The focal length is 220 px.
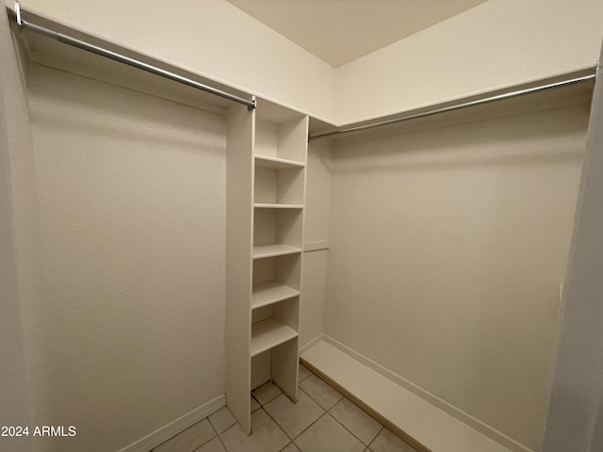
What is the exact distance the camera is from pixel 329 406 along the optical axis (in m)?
1.67

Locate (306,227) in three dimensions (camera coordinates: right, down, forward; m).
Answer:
(0.05, 0.01, 2.08)

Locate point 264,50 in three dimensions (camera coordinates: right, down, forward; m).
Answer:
(-0.25, -1.19, 1.51)

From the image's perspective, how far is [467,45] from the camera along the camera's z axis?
4.35 ft

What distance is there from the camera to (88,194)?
3.53 ft

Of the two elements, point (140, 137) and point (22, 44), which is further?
point (140, 137)

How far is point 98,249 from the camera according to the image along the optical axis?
1.12 meters

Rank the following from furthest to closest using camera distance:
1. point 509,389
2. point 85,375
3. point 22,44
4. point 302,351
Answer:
1. point 302,351
2. point 509,389
3. point 85,375
4. point 22,44

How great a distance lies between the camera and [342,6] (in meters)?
1.34

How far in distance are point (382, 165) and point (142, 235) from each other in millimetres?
1757

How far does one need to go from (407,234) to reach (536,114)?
963 mm

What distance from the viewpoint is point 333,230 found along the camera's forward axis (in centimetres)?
223

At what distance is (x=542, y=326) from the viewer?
1.25 m

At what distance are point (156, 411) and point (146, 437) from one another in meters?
0.13

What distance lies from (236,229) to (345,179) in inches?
45.5

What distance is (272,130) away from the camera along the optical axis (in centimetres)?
171

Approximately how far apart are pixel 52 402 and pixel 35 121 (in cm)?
128

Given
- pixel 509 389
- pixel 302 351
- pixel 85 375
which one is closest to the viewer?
pixel 85 375

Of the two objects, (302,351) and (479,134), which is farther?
(302,351)

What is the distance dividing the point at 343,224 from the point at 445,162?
942 mm

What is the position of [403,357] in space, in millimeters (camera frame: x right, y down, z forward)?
(817, 1050, 1788)

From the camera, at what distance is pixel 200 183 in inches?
55.8

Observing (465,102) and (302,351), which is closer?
(465,102)
